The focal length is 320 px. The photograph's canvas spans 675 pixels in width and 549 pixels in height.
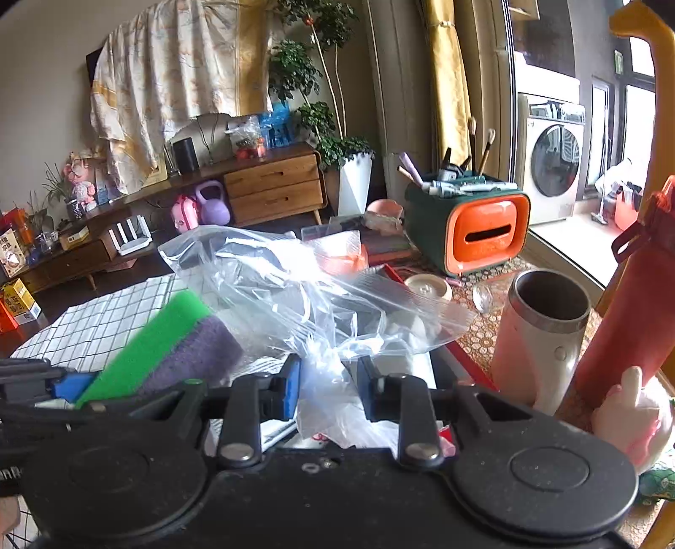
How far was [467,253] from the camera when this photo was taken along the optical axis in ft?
1.445

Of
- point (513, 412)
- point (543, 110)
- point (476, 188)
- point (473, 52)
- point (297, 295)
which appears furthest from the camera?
point (543, 110)

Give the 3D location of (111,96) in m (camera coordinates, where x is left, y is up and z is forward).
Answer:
(1.221, 1.057, 1.175)

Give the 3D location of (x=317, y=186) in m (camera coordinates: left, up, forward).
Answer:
(0.072, 0.520, 1.584)

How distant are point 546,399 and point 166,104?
1.870 m

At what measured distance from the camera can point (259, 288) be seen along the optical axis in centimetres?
19.3

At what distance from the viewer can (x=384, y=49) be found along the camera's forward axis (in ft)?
3.973

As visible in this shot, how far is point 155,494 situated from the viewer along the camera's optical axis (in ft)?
0.140

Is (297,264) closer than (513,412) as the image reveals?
No

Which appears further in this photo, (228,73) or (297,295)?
(228,73)

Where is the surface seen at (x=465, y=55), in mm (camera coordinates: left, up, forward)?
(-632, 1089, 1078)

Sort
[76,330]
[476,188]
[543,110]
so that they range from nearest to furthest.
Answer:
[476,188], [76,330], [543,110]

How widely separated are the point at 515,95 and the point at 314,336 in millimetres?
1535

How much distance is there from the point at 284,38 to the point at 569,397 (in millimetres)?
1869

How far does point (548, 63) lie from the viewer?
1.131 m

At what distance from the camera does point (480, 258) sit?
457 mm

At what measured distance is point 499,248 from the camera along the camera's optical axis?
0.456 meters

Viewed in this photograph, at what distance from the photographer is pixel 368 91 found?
4.885 ft

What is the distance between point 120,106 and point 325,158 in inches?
48.25

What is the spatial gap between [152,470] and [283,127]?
6.113ft

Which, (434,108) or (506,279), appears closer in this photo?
(506,279)

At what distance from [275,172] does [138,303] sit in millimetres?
1132

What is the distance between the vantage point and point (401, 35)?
3.700 ft
